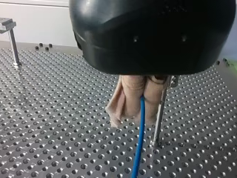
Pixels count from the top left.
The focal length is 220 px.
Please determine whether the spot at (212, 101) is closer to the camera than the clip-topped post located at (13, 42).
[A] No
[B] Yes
B
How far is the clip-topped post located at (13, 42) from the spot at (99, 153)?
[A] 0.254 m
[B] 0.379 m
B
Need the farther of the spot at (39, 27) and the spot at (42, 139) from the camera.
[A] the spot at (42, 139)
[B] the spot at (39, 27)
B
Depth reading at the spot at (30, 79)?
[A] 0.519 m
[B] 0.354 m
A
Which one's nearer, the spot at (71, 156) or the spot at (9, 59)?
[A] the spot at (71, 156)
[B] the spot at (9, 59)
A
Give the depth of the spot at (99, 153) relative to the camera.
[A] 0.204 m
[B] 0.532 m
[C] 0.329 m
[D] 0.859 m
C
